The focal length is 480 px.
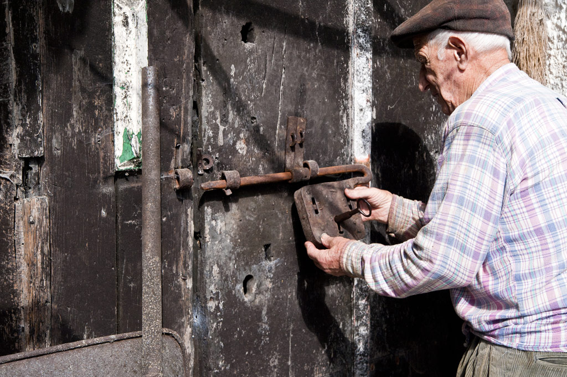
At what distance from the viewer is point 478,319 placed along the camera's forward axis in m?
1.28

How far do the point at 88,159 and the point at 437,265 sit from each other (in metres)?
1.05

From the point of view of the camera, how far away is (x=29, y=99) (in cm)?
142

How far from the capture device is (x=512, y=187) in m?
1.16

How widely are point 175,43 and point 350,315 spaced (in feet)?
3.86

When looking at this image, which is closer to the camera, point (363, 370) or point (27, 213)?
point (27, 213)

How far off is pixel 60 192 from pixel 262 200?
618 mm

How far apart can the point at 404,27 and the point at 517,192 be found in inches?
23.1

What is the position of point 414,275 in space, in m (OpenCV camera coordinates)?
(0.33, 0.22, 1.21)

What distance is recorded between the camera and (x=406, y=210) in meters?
1.67

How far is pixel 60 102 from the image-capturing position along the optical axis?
4.69ft

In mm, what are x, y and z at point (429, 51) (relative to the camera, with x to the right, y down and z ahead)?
(425, -399, 1396)

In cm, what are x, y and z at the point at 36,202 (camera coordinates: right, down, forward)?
(-75, 4, 147)

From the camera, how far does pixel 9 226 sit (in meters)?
1.46

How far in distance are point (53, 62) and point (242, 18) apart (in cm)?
57

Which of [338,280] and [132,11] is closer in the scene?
[132,11]

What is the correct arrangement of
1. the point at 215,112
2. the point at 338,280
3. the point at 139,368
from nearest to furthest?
the point at 139,368
the point at 215,112
the point at 338,280

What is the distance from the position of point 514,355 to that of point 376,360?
0.80m

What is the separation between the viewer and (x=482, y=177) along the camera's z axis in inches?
44.6

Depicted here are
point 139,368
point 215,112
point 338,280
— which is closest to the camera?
point 139,368

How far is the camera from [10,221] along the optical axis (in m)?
1.46

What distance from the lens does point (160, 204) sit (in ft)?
4.09

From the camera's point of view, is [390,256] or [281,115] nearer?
[390,256]
